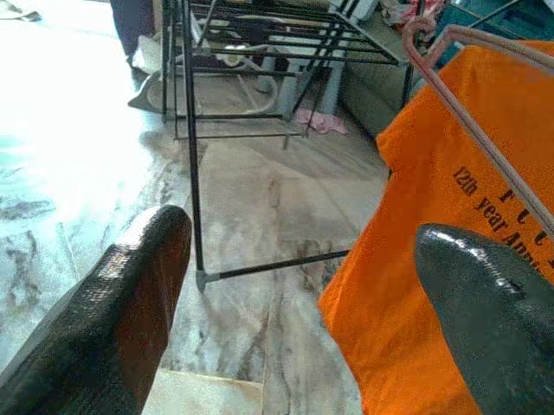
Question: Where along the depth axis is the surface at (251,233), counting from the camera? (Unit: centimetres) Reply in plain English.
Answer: The distance between the lens and the surface at (251,233) is 108.3 cm.

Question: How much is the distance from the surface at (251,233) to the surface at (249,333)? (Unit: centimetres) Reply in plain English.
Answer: The vector from the surface at (251,233) to the surface at (249,333) has a length of 31.8 cm.

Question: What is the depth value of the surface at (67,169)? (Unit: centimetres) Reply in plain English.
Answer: The distance between the lens and the surface at (67,169) is 112.9 cm.

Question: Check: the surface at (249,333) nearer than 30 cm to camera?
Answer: No

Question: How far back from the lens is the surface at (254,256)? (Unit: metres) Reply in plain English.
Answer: Looking through the camera, the surface at (254,256) is about 1.025 m away.

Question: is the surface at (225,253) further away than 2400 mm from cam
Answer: No

